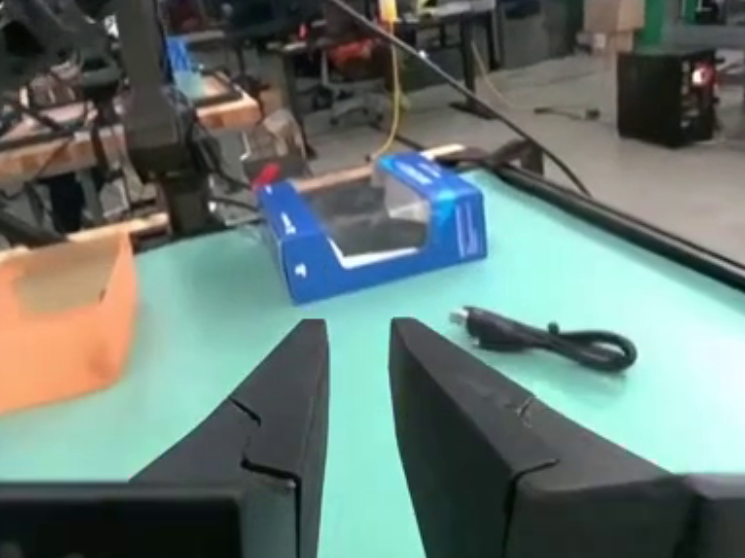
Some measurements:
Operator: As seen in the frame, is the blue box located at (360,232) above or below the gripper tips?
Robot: In the frame, the blue box located at (360,232) is above the gripper tips.
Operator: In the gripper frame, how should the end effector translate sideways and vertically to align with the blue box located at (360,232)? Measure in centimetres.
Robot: To line the gripper up with the blue box located at (360,232) in its own frame, it should move 2.2 cm to the right and 9.1 cm down.
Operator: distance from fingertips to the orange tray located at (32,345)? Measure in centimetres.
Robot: 31.5 cm, roughly.
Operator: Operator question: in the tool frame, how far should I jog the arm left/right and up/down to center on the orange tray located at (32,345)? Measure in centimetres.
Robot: The gripper should go 17.5 cm to the left and 12.9 cm down.
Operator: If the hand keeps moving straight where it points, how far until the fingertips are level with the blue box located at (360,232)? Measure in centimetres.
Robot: Roughly 31.8 cm ahead of the tips.
